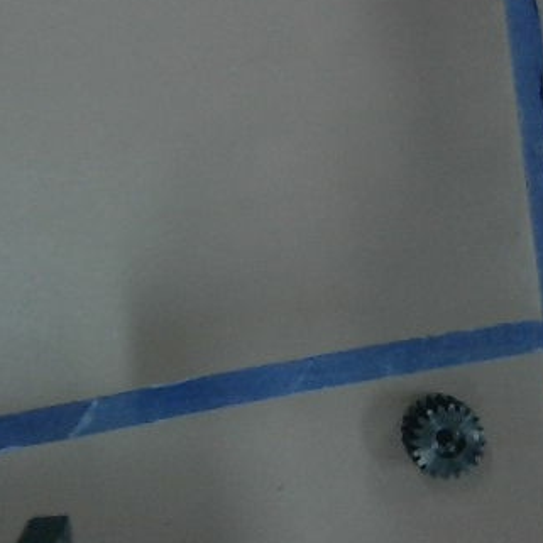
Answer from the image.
Question: How far forward is the small black bearing gear at pixel [440, 427], measured from the fingertips along where the gripper points?
Answer: 6.1 cm

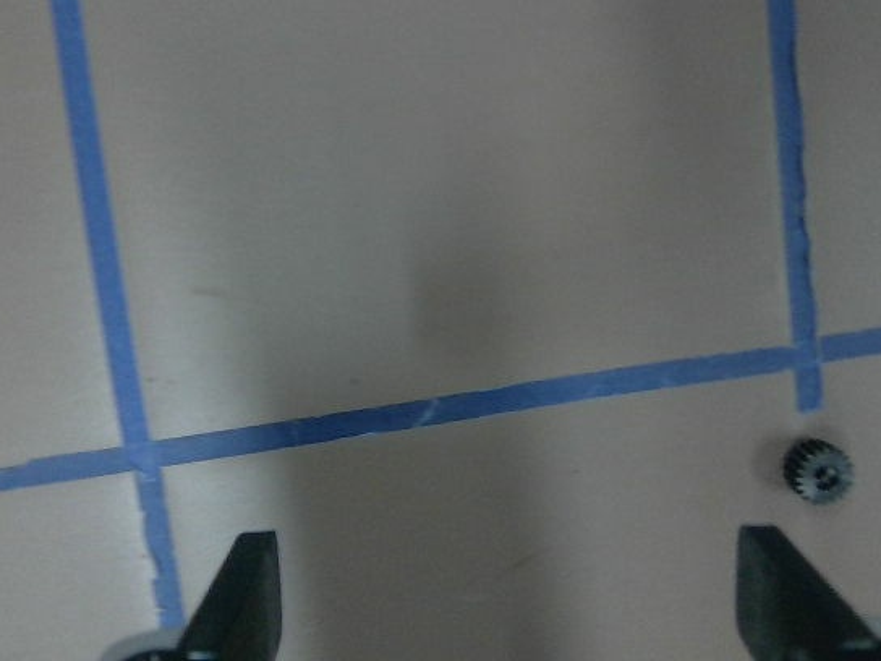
Question: How far forward is the small black bearing gear at pixel [817, 467], measured from the fingertips along where the gripper points?
Answer: 11.1 cm

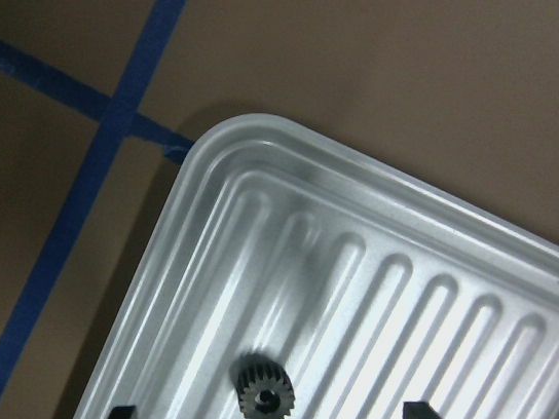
Question: How far forward is the small black bearing gear at pixel [265, 390], measured from the fingertips along where the gripper points?
Answer: 2.1 cm

